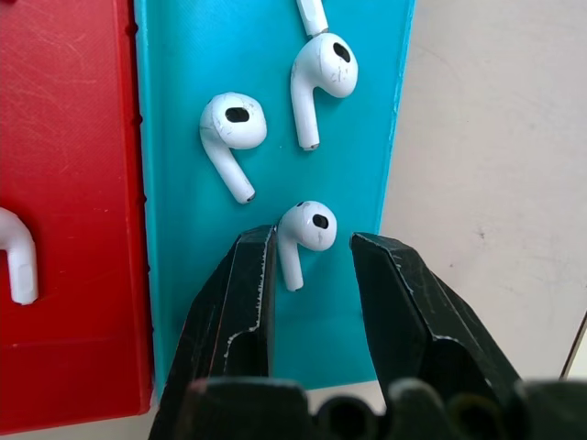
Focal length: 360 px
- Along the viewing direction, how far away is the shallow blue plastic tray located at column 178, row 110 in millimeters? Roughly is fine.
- 87 millimetres.
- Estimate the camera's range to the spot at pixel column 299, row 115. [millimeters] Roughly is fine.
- 98 millimetres.
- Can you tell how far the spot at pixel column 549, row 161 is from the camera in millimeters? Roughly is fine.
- 141 millimetres.
